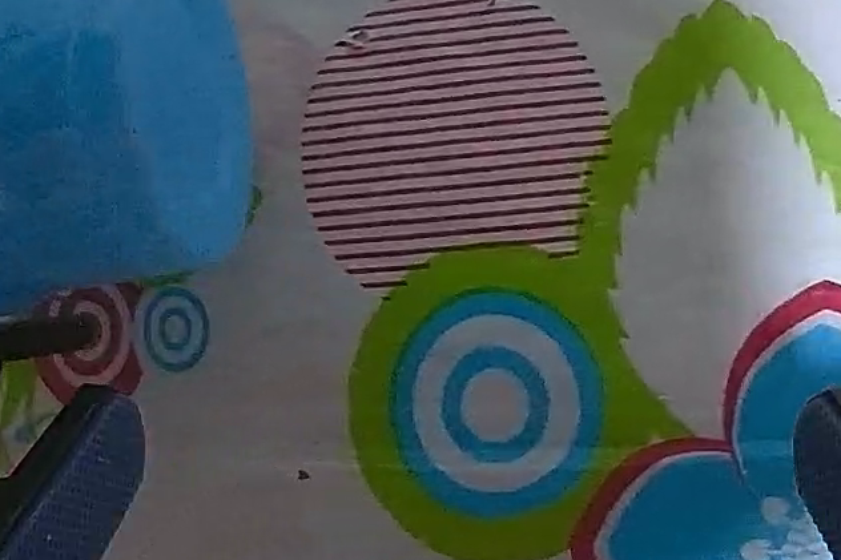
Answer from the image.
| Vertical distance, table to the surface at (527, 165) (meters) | 0.000 |
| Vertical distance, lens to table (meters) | 0.146 |
